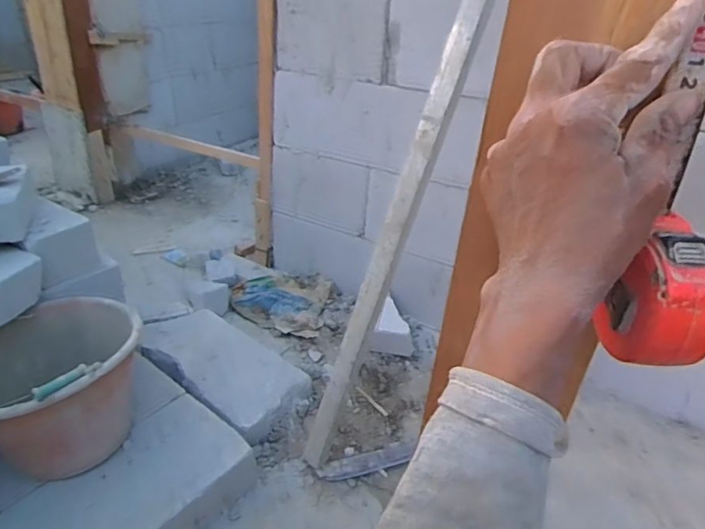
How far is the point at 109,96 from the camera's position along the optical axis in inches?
76.28

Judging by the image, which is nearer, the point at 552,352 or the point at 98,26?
the point at 552,352

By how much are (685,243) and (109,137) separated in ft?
6.901

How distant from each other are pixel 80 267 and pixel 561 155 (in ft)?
3.111

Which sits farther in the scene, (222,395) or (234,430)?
(222,395)

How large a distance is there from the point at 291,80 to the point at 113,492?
1034mm

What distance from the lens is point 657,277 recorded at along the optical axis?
0.866ft

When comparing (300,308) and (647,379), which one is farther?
(300,308)

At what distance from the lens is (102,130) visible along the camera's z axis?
6.311ft

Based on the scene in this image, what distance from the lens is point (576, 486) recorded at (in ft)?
3.335

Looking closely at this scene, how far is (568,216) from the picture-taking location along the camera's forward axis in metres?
0.237

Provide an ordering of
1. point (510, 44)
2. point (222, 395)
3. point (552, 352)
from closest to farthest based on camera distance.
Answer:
1. point (552, 352)
2. point (510, 44)
3. point (222, 395)

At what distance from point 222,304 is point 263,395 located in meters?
0.416

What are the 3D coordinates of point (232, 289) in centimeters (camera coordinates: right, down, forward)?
(-35.6, 7.3, 147.2)

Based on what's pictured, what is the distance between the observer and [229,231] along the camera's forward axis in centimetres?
190.7

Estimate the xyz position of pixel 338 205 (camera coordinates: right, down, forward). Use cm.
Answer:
(-4.3, -16.7, 142.6)

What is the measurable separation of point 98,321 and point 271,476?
0.439 m

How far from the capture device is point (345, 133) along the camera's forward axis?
130.0 cm

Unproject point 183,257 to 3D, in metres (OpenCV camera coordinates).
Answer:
(-0.556, -0.025, 1.618)

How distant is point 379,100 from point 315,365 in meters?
0.666

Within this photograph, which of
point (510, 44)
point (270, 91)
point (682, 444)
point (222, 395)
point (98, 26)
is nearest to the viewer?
point (510, 44)

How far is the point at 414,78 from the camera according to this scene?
1194mm

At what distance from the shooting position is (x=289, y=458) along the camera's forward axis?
99.6 cm
